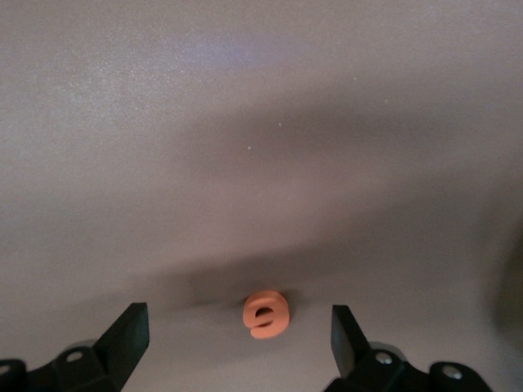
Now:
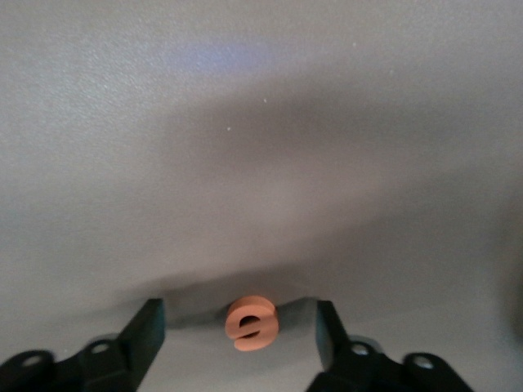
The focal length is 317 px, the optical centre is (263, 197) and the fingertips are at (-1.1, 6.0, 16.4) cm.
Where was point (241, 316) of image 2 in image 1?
[257, 308]
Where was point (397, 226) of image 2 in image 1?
[393, 223]
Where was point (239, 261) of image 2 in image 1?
[249, 254]
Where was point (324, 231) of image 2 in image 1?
[328, 229]
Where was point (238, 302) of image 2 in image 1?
[253, 296]
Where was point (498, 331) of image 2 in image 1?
[481, 322]
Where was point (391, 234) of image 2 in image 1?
[387, 231]
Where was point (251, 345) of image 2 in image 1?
[266, 333]
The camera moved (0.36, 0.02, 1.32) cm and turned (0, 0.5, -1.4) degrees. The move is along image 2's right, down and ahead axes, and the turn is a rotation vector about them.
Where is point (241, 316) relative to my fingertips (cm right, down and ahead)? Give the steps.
Match in image 1: (257, 308)
Lens distortion: small, but the point shifts too little to triangulate reliably
Depth: about 14.9 cm
Right of the camera = (x - centre x) * depth / focal length = (241 - 263) * 14.9 / 317 = -1.0 cm
Down from the camera = (y - centre y) * depth / focal length = (316 - 197) * 14.9 / 317 = 5.6 cm
From the fingertips = (right, down, depth) - fingertips = (-1.0, 5.6, 14.9) - (-1.1, 6.0, 16.4) = (0.1, -0.4, -1.5) cm
Is that point where the fingertips would close? yes
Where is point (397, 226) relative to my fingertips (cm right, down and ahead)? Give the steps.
Match in image 1: (393, 223)
Lens distortion: small
Corrected for the turn = (393, 223) rotated by (0, -0.5, 1.4) degrees = (389, 226)
Disparity in x = 389 - 397 = -8 px, too small to triangulate
Depth: about 14.5 cm
Right of the camera = (x - centre x) * depth / focal length = (397 - 263) * 14.5 / 317 = 6.1 cm
Down from the camera = (y - centre y) * depth / focal length = (226 - 197) * 14.5 / 317 = 1.3 cm
From the fingertips = (right, down, depth) - fingertips = (6.1, 1.3, 14.5) - (-1.1, 6.0, 16.4) = (7.2, -4.7, -1.9) cm
Is that point where the fingertips would close? no
